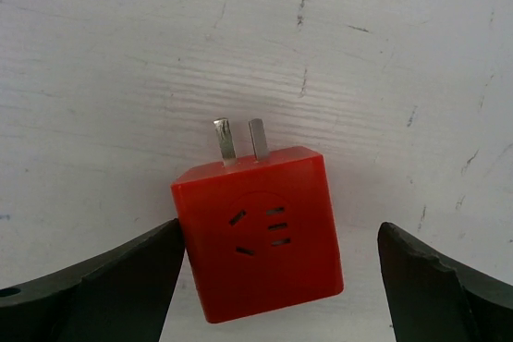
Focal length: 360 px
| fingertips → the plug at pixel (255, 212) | 17 millimeters |
